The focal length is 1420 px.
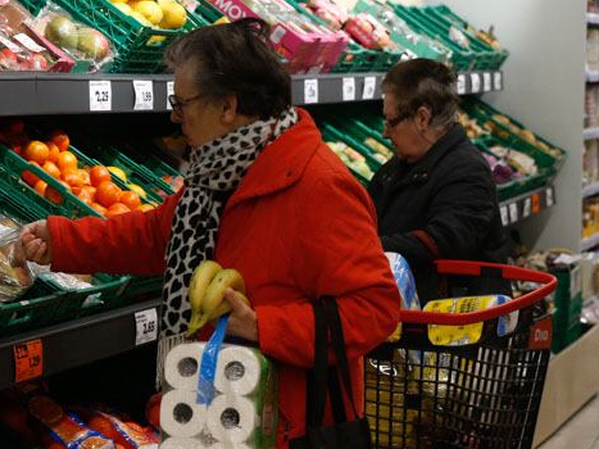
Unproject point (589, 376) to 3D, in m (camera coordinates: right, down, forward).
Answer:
(1.46, 0.77, 7.07)

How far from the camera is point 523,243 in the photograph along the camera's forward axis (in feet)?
26.1

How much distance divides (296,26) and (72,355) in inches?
83.5

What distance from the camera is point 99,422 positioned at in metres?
3.71

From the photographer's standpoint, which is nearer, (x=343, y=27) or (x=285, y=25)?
(x=285, y=25)

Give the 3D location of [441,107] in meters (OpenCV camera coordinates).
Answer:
(0.42, -0.35, 4.17)

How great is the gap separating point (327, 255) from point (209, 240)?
261 millimetres

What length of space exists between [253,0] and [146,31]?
1.33m

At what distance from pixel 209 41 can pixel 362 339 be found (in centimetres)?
61

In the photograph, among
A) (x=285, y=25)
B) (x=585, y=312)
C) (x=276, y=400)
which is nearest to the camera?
(x=276, y=400)

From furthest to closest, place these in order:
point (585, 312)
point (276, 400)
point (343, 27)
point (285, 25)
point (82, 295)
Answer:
point (585, 312) → point (343, 27) → point (285, 25) → point (82, 295) → point (276, 400)

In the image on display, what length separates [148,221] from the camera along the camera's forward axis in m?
2.96

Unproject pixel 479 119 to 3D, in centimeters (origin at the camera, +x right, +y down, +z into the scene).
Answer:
(97, -57, 762)

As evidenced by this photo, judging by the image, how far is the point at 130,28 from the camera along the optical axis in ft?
12.6

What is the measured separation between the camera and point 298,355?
8.15 feet

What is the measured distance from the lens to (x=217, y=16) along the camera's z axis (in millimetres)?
4659

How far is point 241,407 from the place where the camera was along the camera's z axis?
2421mm

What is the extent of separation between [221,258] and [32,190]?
37.0 inches

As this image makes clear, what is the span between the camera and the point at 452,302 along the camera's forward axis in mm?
3569

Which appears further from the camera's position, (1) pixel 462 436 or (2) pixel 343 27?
(2) pixel 343 27

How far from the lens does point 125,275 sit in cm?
340

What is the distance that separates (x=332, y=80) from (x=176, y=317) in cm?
260

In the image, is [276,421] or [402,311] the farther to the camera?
[402,311]
